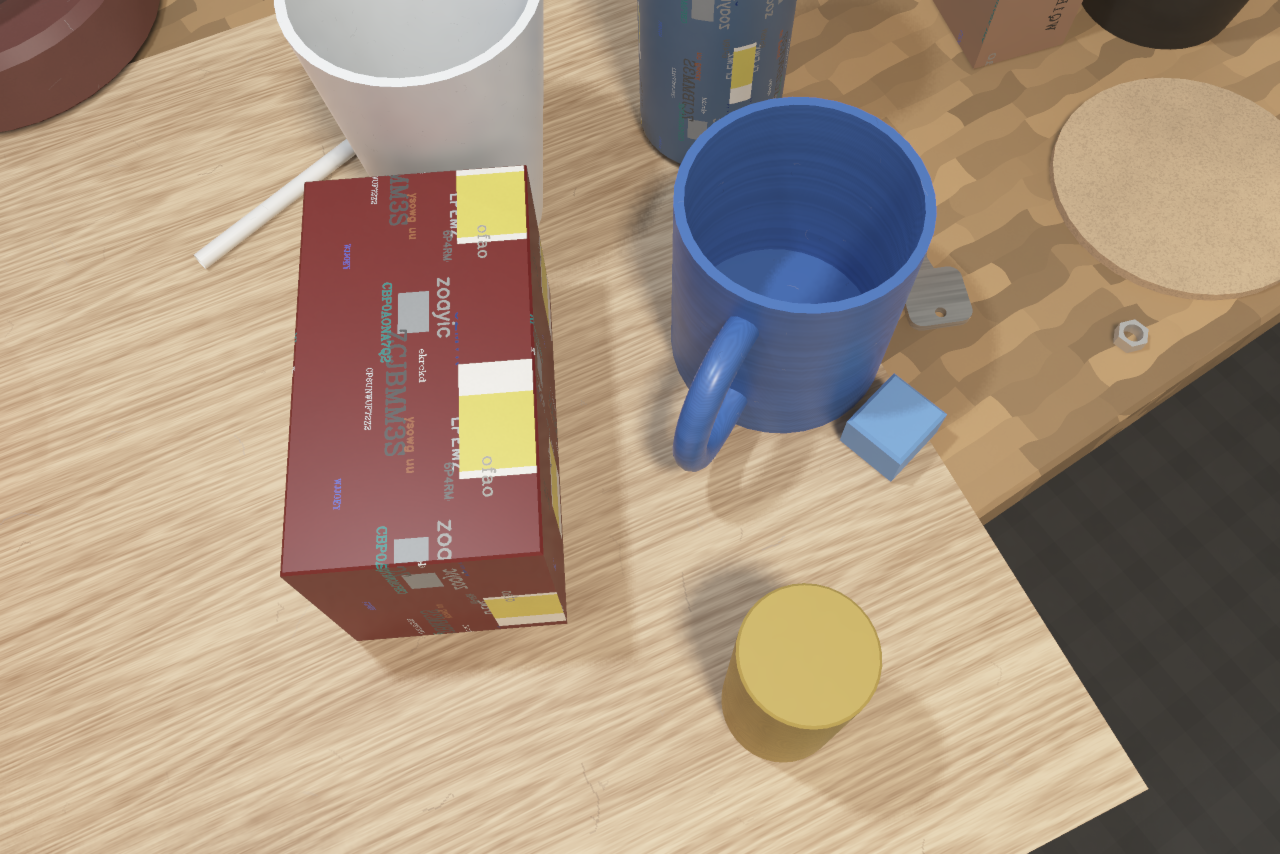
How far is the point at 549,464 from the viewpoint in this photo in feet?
1.007

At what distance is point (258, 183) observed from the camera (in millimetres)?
401

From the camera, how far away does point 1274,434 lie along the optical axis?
1076 millimetres

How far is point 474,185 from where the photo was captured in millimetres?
308

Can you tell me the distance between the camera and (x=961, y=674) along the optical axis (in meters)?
0.321

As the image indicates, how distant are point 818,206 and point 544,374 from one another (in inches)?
4.39

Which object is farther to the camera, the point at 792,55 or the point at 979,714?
the point at 792,55

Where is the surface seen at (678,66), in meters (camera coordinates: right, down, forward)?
(0.013, -0.120, 0.349)

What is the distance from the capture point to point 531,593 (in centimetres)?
29.4

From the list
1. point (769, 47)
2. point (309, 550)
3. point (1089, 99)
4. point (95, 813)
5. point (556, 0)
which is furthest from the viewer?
point (556, 0)

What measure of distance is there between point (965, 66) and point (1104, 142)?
0.204 feet

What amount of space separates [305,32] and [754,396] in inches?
6.77

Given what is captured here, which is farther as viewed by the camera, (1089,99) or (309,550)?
(1089,99)

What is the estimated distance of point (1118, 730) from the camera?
3.151ft

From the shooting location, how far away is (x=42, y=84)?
0.398 m

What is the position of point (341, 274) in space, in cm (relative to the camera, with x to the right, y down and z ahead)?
(-8.4, -4.3, 29.6)

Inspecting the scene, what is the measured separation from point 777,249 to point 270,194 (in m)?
0.192
